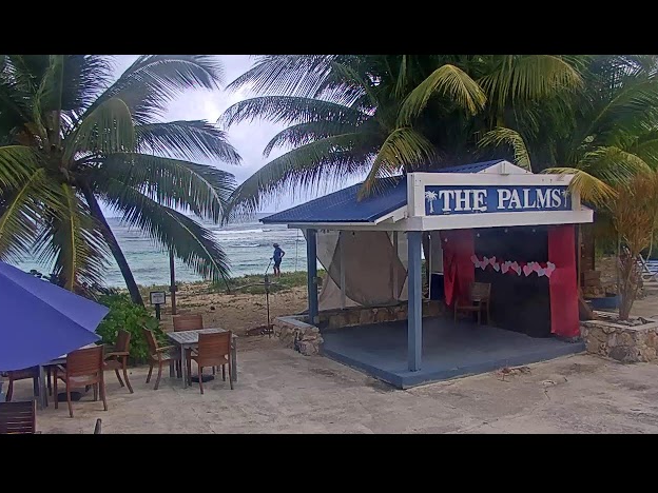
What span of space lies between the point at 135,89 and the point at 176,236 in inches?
104

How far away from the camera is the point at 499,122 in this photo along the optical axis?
10678 mm

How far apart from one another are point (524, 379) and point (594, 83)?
614cm

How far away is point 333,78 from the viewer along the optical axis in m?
11.5

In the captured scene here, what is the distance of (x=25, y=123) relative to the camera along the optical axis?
32.7 feet

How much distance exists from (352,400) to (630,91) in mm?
7552

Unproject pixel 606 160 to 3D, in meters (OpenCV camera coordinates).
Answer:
(4.65, -1.44, 10.21)

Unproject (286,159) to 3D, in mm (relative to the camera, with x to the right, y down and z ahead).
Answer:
(-765, -1558, 10907)

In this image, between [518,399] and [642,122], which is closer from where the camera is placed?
[518,399]

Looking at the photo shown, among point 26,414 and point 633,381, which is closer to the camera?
point 26,414

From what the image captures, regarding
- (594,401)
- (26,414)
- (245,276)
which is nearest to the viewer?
(26,414)

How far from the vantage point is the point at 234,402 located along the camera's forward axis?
23.5 feet

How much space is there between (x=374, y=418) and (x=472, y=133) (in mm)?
6474

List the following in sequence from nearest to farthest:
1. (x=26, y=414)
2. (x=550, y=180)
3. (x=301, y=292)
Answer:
(x=26, y=414)
(x=550, y=180)
(x=301, y=292)

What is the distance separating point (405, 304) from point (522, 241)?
9.24ft

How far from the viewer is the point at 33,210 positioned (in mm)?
8866

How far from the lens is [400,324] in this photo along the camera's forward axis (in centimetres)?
1127

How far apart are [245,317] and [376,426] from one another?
889 cm

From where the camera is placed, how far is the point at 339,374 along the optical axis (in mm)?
8381

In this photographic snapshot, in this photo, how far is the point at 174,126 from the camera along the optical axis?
10824 millimetres

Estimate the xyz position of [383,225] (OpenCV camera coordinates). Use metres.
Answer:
(0.72, -0.27, 8.06)

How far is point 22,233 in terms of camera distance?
8.64 m

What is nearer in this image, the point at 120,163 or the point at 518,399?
the point at 518,399
